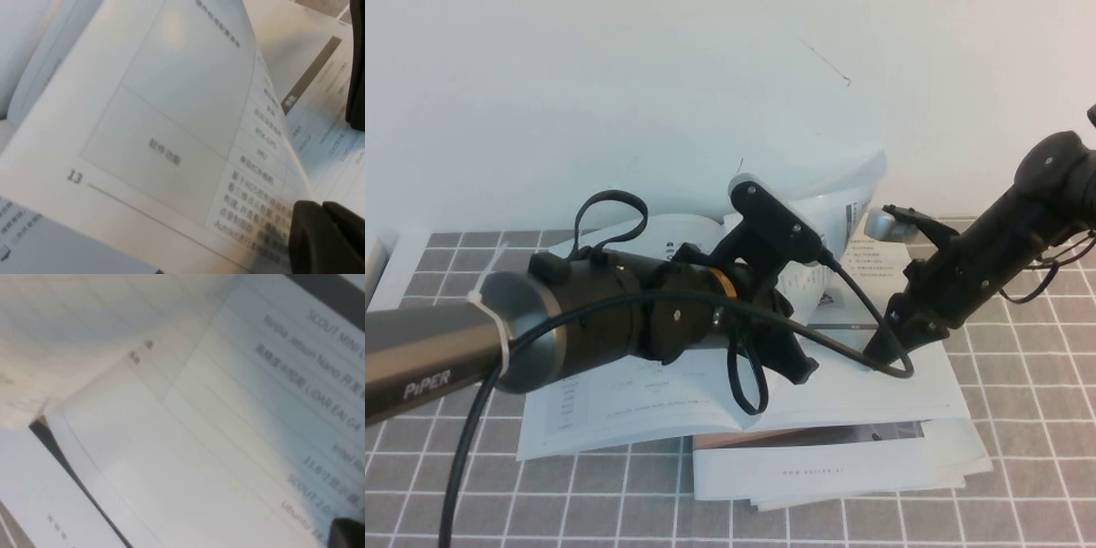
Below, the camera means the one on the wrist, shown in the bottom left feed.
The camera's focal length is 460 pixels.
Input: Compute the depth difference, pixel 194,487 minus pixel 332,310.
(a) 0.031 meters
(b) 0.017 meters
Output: (a)
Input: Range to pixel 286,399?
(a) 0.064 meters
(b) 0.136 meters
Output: (b)
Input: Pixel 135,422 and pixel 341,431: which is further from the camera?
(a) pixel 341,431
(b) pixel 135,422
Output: (b)
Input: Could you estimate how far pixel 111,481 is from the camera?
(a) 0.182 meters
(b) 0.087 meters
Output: (a)
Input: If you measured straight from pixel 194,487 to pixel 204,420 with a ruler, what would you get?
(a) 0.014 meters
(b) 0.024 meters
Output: (b)
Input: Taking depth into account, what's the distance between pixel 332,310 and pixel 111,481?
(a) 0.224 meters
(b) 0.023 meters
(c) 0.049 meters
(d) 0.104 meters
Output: (d)
